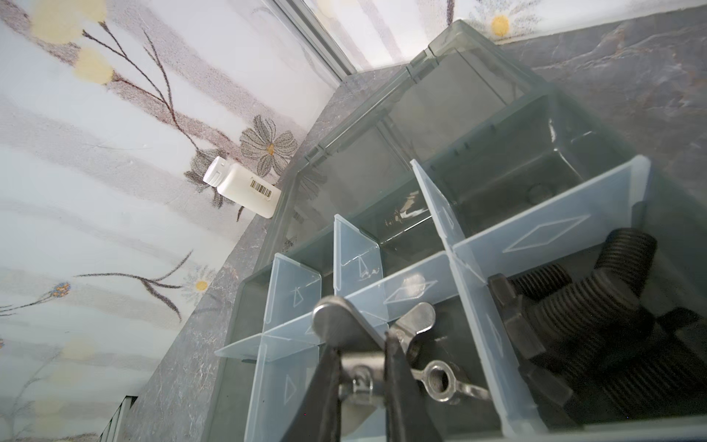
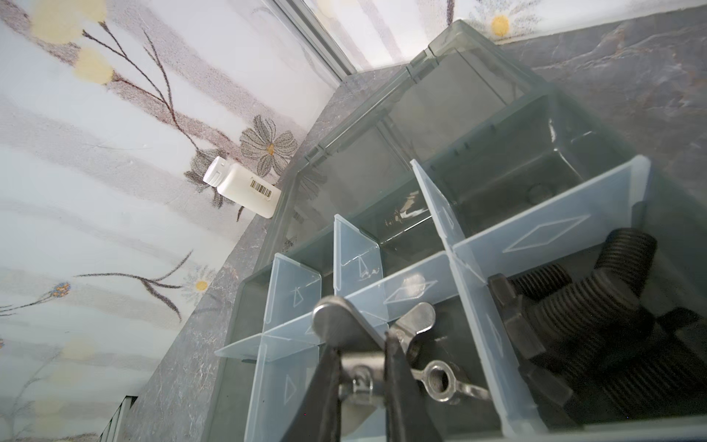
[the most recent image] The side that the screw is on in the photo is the right.
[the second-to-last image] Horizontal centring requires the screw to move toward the left.
